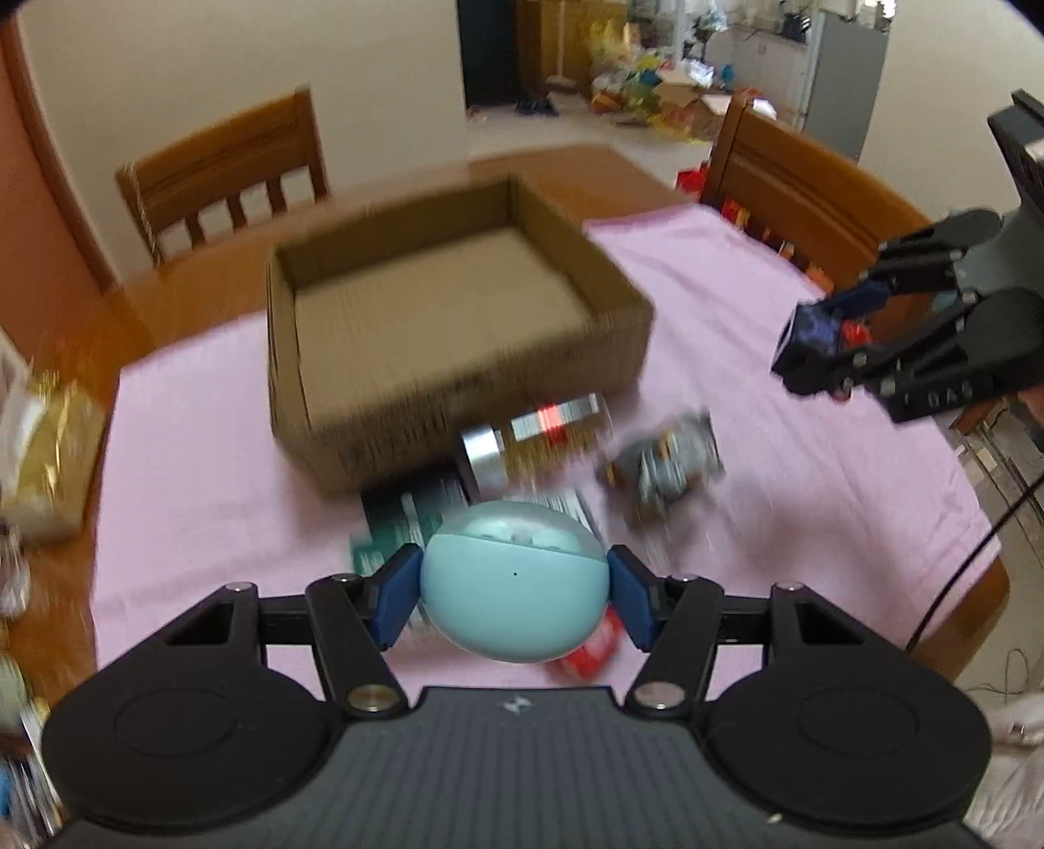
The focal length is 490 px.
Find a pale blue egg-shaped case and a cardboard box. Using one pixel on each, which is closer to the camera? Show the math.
Pale blue egg-shaped case: pixel (513, 576), depth ≈ 12.5 cm
Cardboard box: pixel (440, 313), depth ≈ 39.6 cm
Comparison: 12.5 < 39.6
Answer: pale blue egg-shaped case
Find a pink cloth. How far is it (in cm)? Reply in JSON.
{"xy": [835, 499], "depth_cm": 29.8}
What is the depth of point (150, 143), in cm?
126.8
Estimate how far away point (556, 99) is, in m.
3.01
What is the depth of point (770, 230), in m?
0.56
